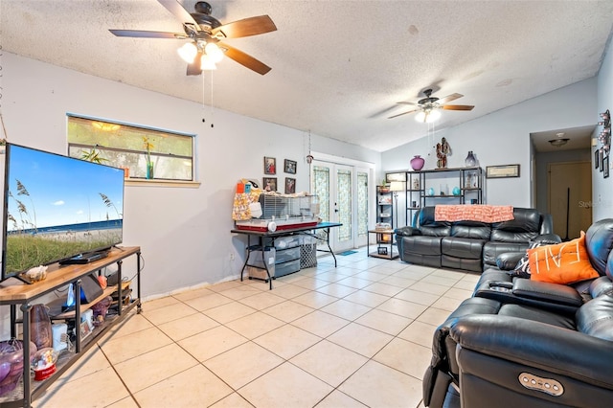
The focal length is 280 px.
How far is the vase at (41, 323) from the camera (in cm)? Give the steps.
Edges: (39, 303), (41, 349)
Actual span: about 29.5 cm
Span in pixels = sqrt((41 - 39)^2 + (349 - 303)^2) = 46 px
Distance from the camera = focal length * actual span / span in pixels = 280 * 29.5 / 46 = 179.6 cm
